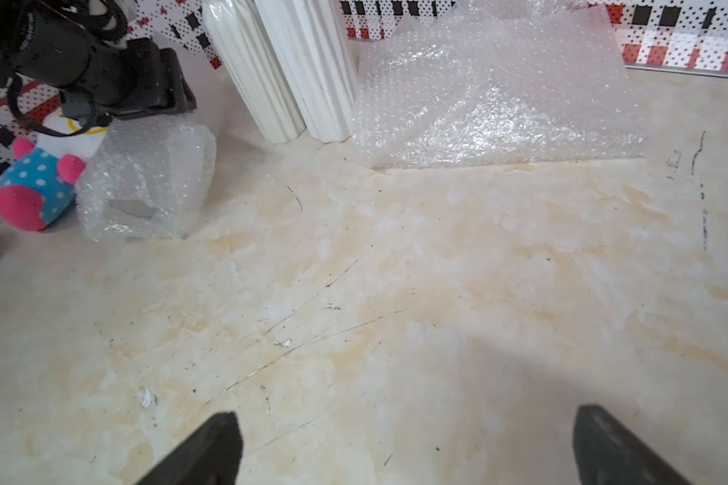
From the camera's view, the taller vase at column 308, row 29 is located, with respect to the hand, on the left.
The correct sideways move for the gripper to line up with the short vase at column 242, row 46 is to the left.
